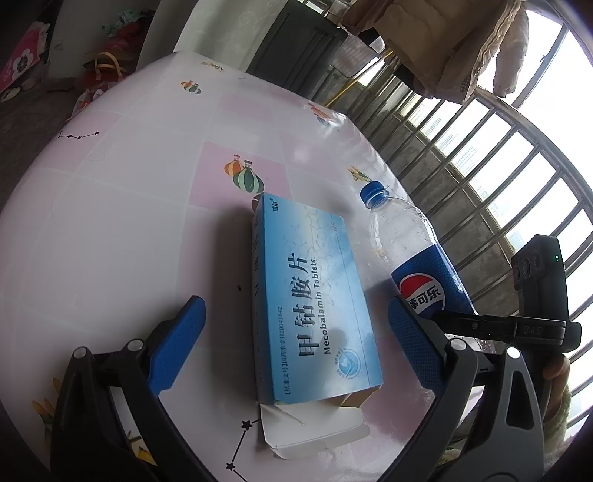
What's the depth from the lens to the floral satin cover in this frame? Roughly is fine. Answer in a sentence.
I don't see any floral satin cover in this image.
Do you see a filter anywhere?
Nope
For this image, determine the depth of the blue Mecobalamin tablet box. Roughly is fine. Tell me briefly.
Roughly 125 millimetres from the viewpoint.
